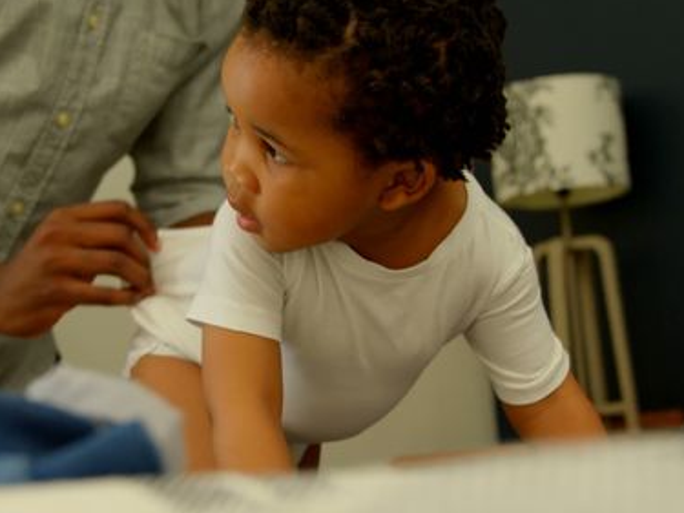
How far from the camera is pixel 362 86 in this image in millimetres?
1020

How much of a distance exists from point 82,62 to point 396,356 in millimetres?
605

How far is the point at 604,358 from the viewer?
3274 mm

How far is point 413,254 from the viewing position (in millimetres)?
1172

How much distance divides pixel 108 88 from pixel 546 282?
1914mm

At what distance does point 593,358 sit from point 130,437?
275 centimetres

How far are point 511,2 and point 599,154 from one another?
69 cm

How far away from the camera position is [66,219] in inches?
50.4

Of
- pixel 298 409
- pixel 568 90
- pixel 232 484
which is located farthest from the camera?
pixel 568 90

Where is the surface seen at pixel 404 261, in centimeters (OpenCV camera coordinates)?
(6, 1, 117)

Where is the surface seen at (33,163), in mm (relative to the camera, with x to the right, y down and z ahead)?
(-376, -113, 1551)

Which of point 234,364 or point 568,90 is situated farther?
point 568,90

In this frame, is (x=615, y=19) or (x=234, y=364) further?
(x=615, y=19)

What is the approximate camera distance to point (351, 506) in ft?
0.99

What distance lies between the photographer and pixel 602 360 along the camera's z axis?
128 inches

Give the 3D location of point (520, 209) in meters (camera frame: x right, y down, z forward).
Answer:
(0.47, -0.12, 3.35)

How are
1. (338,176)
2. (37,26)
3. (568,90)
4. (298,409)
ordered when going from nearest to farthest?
(338,176) → (298,409) → (37,26) → (568,90)

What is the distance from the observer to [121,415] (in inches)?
14.4

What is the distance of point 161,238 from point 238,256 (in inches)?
10.0

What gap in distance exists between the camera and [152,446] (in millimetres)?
348

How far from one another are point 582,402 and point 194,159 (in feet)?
2.10

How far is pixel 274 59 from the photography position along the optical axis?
1.02m
